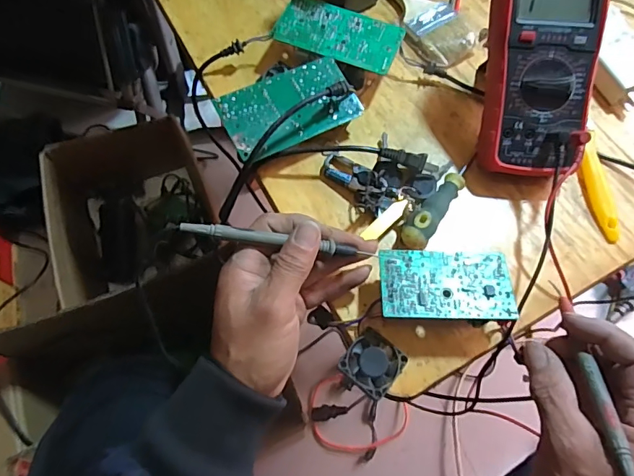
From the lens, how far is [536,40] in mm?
376

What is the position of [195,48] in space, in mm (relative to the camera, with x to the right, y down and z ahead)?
(-129, -202, 484)

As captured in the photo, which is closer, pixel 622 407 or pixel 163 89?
pixel 622 407

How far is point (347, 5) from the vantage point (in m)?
0.49

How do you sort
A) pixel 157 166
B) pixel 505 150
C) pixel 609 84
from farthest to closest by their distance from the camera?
pixel 157 166 → pixel 609 84 → pixel 505 150

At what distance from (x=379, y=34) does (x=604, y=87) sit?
0.24 m

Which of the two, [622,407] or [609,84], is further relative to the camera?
[609,84]

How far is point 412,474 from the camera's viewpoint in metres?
0.81

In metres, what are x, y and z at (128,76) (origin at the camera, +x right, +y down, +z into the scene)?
(-0.335, -0.290, 0.818)

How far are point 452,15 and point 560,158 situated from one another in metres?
0.21

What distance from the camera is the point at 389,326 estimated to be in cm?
36.7

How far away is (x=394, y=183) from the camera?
416 millimetres

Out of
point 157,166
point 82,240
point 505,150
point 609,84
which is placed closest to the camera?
point 505,150

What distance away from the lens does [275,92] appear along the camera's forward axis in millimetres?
419

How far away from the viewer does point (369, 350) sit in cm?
35.3

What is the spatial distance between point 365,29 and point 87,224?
2.256ft

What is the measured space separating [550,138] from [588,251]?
10.5 centimetres

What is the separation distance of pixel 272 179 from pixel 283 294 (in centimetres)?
14.9

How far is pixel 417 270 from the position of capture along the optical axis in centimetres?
35.4

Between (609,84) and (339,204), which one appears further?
(609,84)

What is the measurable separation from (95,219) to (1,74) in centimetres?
54.4

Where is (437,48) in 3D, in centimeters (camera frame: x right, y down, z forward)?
(12.9, -20.2, 47.9)

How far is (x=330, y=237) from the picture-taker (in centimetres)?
34.2
